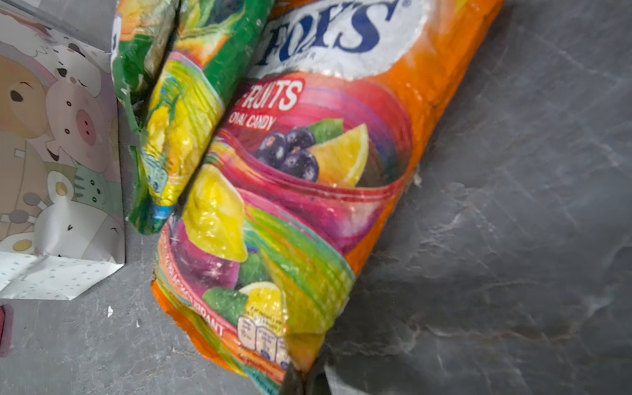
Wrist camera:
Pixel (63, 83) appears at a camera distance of 21 centimeters.
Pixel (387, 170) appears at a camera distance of 9 centimeters.
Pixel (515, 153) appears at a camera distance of 9 centimeters.
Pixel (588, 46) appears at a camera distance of 9 centimeters.
